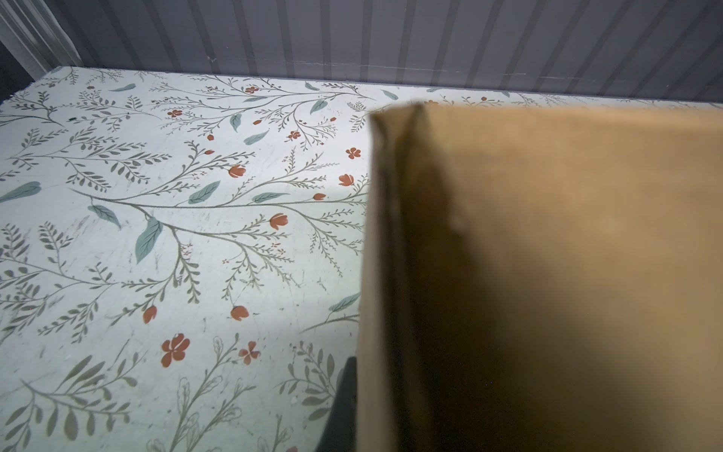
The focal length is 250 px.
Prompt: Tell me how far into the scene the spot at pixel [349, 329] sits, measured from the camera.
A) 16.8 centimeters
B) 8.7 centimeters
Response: A

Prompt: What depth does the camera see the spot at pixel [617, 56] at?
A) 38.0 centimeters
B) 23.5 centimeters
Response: A

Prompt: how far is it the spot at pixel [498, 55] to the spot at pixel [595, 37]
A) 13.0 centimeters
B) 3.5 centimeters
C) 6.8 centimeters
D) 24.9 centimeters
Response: A

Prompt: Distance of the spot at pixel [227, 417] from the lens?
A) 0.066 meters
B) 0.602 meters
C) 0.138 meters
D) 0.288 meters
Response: C

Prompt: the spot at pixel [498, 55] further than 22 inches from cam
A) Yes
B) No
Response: B

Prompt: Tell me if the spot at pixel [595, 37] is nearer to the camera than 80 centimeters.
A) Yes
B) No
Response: A

